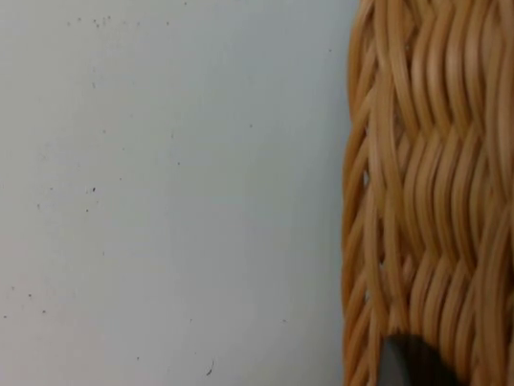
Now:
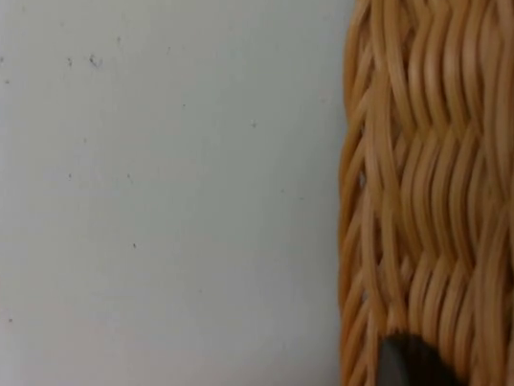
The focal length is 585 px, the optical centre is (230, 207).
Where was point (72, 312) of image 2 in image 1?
[220, 167]
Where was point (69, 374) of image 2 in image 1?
[216, 208]
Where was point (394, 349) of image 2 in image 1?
on the gripper
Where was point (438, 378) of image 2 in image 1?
on the gripper
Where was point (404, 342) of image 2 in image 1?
on the gripper
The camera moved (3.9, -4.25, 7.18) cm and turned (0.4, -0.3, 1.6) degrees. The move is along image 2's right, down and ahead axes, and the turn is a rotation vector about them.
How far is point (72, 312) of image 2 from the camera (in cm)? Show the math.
In image 1: (220, 167)
Lens distortion: small
Corrected for the turn = (220, 167) rotated by (-0.4, 0.3, -1.6) degrees = (222, 171)
Disparity in x = 222 - 72 = 150 px
Pixels from centre = 222 - 230 = -8 px
Depth = (focal length * move right - pixels from centre * move ahead) / disparity = (585 * 3.9 - (-8) * 7.18) / 150 = (2281.5 - (-57.44)) / 150 = 2338.94 / 150 = 15.6 cm
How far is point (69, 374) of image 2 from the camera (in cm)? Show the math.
In image 1: (216, 208)
Lens distortion: small
Corrected for the turn = (216, 208) rotated by (-0.4, 0.3, -1.6) degrees = (219, 212)
Disparity in y = 212 - 374 = -162 px
Pixels from centre = 212 - 207 = 5 px
Depth = (focal length * move down - pixels from centre * move ahead) / disparity = (585 * (-4.25) - 5 * 7.18) / (-162) = (-2486.25 - 35.9) / (-162) = -2522.15 / (-162) = 15.6 cm
